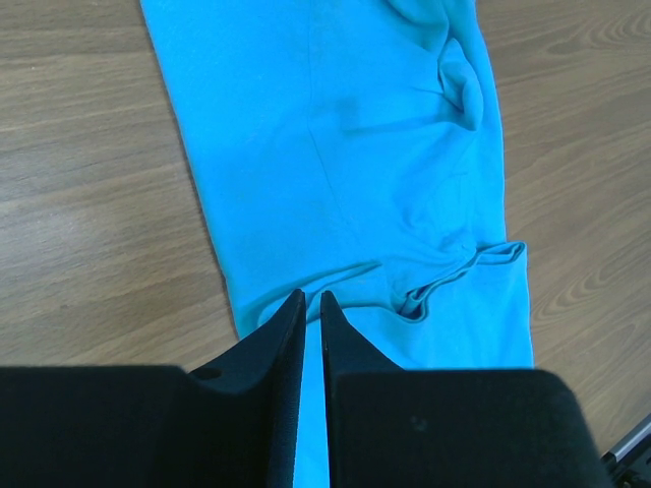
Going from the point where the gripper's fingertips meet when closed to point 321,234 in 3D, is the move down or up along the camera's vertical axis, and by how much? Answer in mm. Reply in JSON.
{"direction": "up", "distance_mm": 27}

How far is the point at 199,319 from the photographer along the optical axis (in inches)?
8.42

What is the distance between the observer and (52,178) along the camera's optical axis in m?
0.179

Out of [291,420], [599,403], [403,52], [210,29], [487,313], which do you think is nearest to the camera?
[291,420]

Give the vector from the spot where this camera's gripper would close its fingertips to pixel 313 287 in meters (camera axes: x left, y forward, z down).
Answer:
(0.002, 0.081, 0.003)

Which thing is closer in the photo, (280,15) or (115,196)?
(115,196)

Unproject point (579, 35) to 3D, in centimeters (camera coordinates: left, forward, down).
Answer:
(-21.2, 33.3, -18.1)

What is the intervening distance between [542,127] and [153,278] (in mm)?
312

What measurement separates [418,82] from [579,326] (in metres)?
0.277

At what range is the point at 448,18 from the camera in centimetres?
25.0

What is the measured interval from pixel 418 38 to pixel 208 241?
184 millimetres

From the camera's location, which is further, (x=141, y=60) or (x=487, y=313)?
(x=487, y=313)

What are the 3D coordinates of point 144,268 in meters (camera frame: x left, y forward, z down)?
(0.092, 0.200, 0.010)

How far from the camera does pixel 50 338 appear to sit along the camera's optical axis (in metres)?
0.184

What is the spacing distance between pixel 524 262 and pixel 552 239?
0.214 ft

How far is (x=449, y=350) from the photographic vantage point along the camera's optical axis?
0.281 m

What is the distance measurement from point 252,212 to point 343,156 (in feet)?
0.213

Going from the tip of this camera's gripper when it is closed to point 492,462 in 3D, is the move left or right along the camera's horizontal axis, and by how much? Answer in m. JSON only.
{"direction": "right", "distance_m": 0.018}

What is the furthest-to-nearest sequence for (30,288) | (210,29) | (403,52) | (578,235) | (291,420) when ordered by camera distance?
(578,235) → (403,52) → (210,29) → (30,288) → (291,420)

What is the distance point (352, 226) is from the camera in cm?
24.2

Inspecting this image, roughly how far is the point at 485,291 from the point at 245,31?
231mm

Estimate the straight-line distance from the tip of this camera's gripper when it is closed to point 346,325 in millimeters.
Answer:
44

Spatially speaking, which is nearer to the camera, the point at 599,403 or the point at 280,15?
the point at 280,15

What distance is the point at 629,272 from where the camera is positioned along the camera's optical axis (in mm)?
400

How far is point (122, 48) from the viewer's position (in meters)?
0.187

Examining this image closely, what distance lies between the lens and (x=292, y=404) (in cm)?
11.4

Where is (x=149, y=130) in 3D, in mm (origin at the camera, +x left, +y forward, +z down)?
(88, 195, -58)
